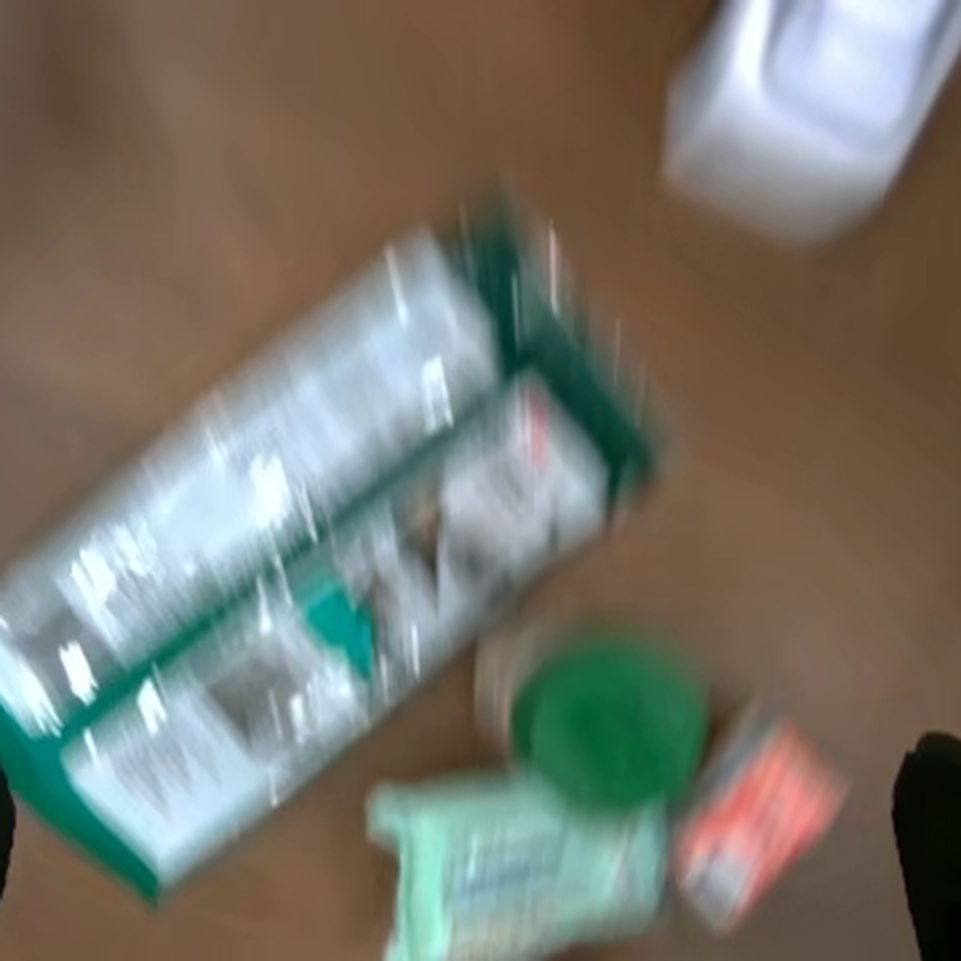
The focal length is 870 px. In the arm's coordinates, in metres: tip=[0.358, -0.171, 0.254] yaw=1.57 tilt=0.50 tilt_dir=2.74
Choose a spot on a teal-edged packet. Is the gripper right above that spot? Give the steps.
Teal-edged packet: at (281, 569)
Going straight down, the gripper lands at: (324, 566)
Offset right in the picture ≈ -0.017 m
Offset up in the picture ≈ -0.001 m
Picture right, in the arm's axes = (cos(yaw), sin(yaw)) = (cos(1.57), sin(1.57)) = (0.001, 1.000)
Picture up, in the arm's axes = (-sin(yaw), cos(yaw)) = (-1.000, 0.001)
Move = offset right × picture right + offset up × picture up = -0.017 × (0.001, 1.000) + (-0.001) × (-1.000, 0.001) = (0.001, -0.017) m
Target = tip + move = (0.358, -0.171) + (0.001, -0.017) = (0.359, -0.188) m
Length of the move = √(0.001² + (-0.017)²) = 0.017 m
Lined up (within 0.02 m)? 0.017 < 0.02, so yes
